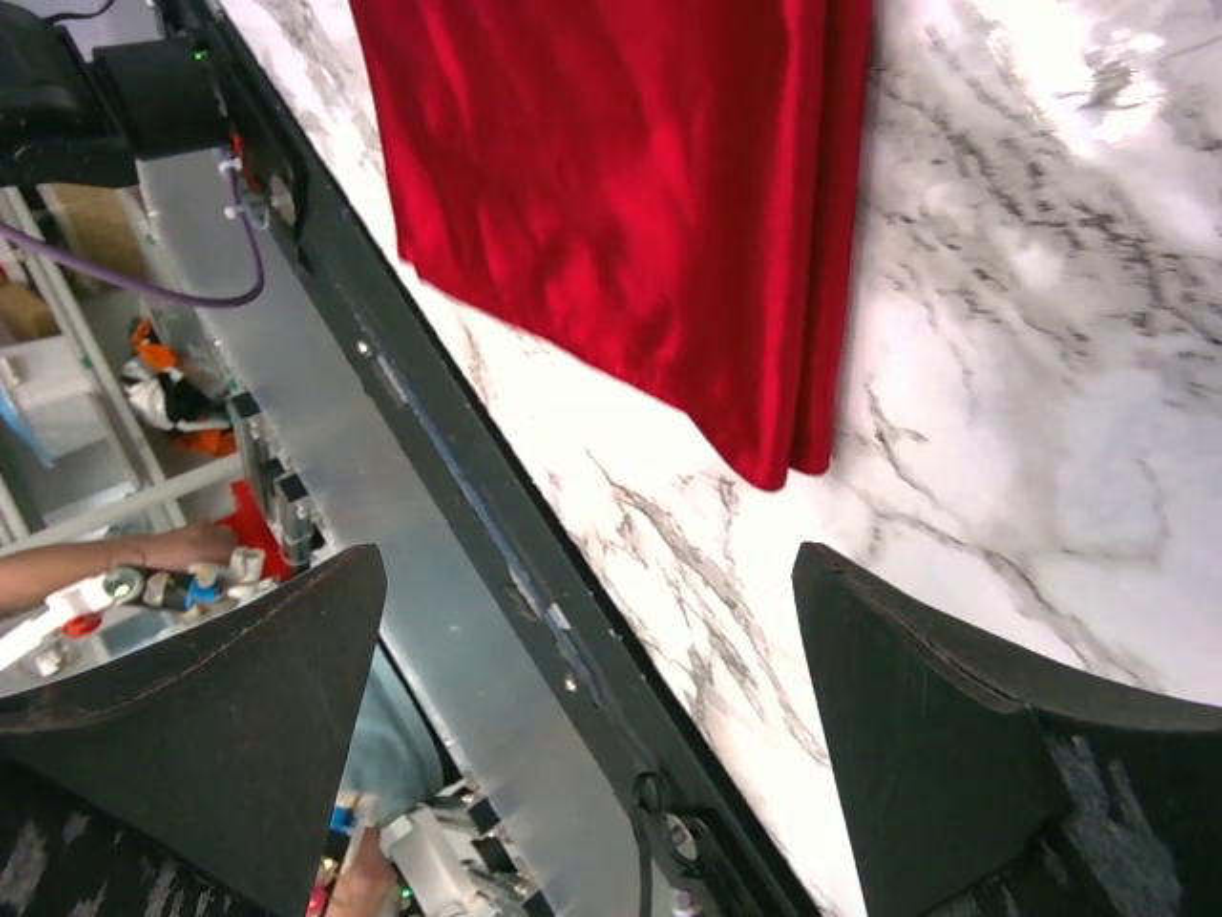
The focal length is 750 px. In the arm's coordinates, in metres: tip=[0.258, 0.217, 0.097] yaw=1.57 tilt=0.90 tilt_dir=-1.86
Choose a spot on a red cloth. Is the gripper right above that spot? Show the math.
Red cloth: pixel (621, 176)
Spot straight below the gripper: (837, 413)
Gap right in the image ~ -0.081 m
Gap up in the image ~ 0.042 m
Image right, in the arm's axes = (cos(yaw), sin(yaw)) = (cos(1.57), sin(1.57)) = (0.001, 1.000)
Image up, in the arm's axes = (-sin(yaw), cos(yaw)) = (-1.000, 0.001)
Move = gap right * image right + gap up * image up = -0.081 * (0.001, 1.000) + 0.042 * (-1.000, 0.001) = (-0.042, -0.081) m
Target = tip + move = (0.258, 0.217) + (-0.042, -0.081) = (0.216, 0.136) m
Length of the move = sqrt((-0.042)**2 + (-0.081)**2) = 0.091 m
Lined up (within 0.02 m)? 0.091 >= 0.02, so no
